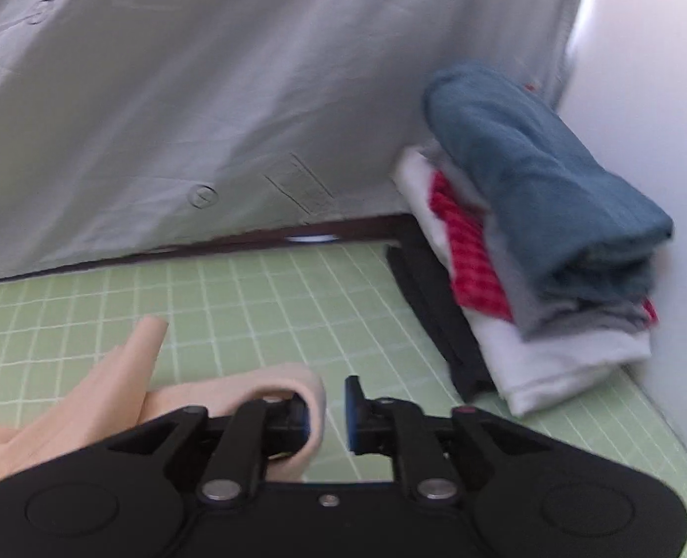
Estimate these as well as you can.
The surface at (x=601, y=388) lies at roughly 14 inches from the camera.
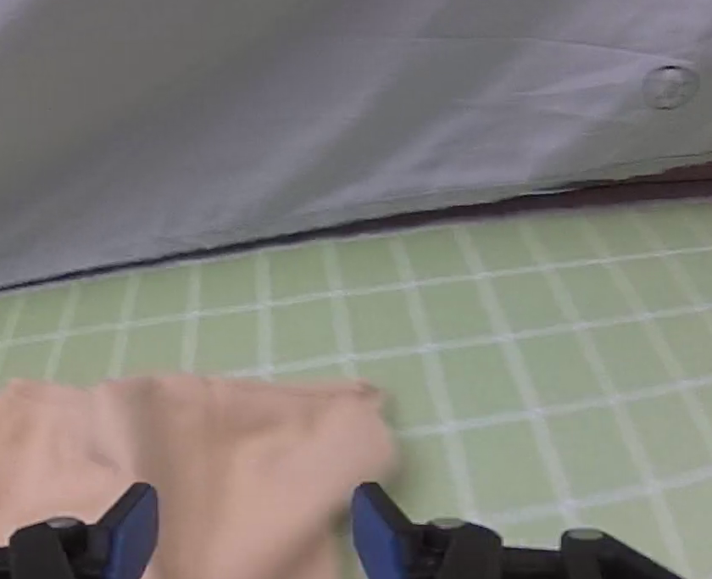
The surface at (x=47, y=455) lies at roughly 10 inches from the camera.
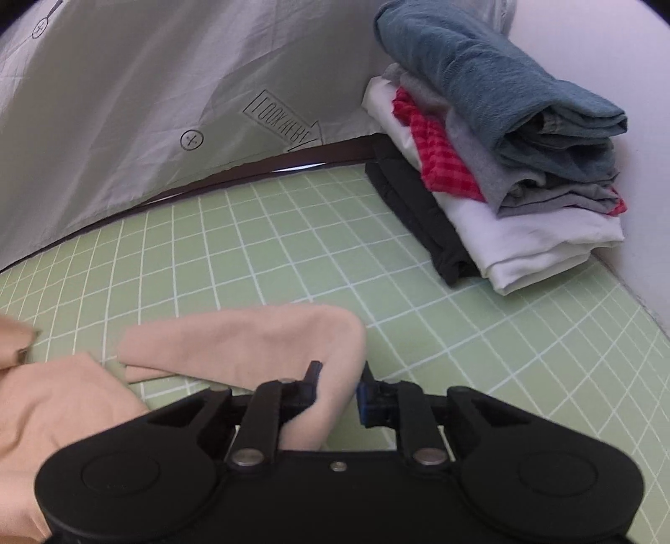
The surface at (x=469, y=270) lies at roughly 11 inches from the camera.
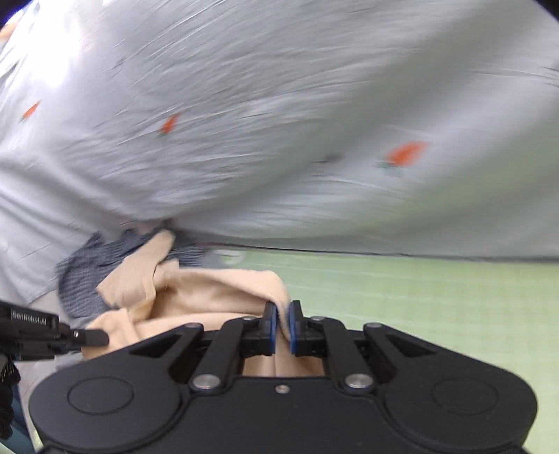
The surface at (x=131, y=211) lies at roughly 24 inches from the camera.
